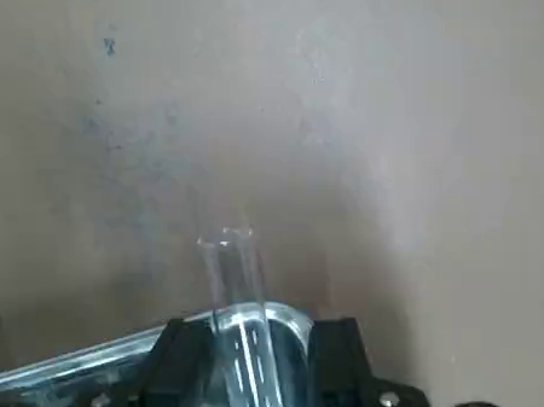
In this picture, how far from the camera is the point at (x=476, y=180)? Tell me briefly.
18.5 cm.
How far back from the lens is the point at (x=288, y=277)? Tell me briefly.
Somewhere near 19.0 cm.
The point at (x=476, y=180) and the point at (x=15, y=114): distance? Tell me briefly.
I get 19.0 cm.
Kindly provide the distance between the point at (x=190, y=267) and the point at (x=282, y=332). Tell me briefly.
4.6 cm or so.
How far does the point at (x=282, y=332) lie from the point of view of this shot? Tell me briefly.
It's roughly 17.6 cm from the lens.
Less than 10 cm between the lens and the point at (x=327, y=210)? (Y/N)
N
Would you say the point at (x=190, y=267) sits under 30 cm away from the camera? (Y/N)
Y
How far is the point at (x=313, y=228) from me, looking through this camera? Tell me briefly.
About 18.9 cm.
